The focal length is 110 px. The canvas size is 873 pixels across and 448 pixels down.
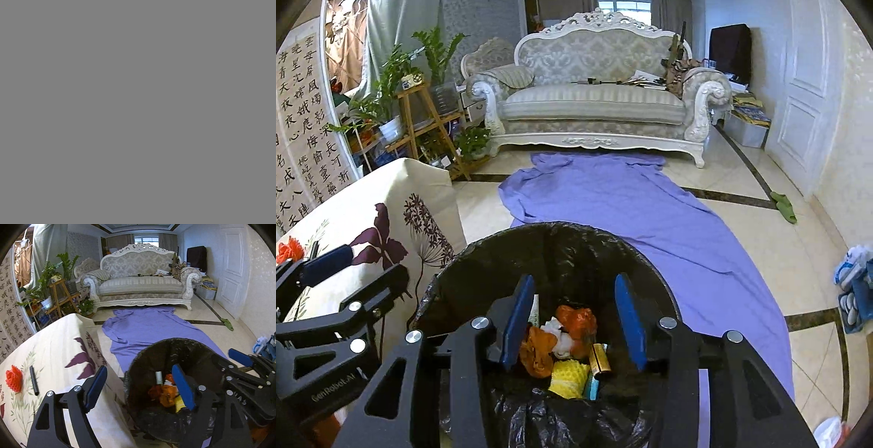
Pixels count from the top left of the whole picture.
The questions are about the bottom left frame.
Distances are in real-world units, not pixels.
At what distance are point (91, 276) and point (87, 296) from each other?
1.244 meters

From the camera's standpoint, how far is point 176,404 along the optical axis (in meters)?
0.268

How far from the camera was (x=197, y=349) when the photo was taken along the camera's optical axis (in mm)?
279

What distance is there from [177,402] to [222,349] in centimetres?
103.8

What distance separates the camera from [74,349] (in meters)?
0.192

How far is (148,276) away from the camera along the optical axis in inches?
58.02

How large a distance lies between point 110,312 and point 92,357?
4.834ft

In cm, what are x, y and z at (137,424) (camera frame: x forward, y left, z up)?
(14.5, 0.4, -15.1)

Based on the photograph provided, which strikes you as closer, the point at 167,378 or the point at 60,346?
the point at 60,346

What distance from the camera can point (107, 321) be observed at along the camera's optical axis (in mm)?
1402

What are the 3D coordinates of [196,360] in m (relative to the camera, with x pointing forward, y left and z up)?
(0.293, -0.175, -0.064)

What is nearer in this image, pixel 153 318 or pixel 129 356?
pixel 129 356

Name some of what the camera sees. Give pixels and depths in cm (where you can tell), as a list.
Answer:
- counter [57, 344]: 20.8 cm
- black stick [33, 380]

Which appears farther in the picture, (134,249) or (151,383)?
(134,249)

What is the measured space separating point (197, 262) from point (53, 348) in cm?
355.9

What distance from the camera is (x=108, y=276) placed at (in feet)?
5.454

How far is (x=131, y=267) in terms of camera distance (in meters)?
1.670

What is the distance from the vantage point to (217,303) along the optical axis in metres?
1.884
